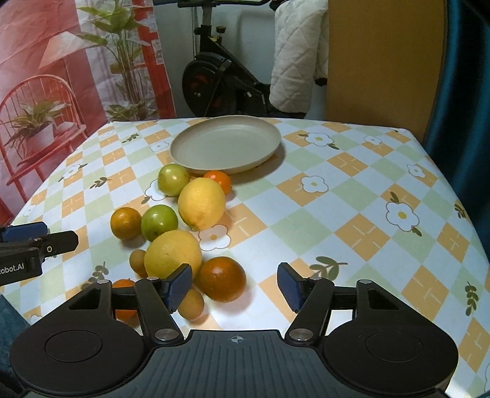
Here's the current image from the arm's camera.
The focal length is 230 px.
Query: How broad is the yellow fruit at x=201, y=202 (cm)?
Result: 5.6 centimetres.
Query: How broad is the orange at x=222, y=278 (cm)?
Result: 4.4 centimetres.
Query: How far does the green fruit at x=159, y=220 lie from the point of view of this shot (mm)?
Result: 250 millimetres.
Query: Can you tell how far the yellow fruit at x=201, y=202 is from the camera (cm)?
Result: 25.1 centimetres.
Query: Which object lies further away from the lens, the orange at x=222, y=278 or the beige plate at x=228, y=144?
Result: The beige plate.
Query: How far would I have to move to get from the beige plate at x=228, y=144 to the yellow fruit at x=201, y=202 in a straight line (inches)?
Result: 7.7 inches.
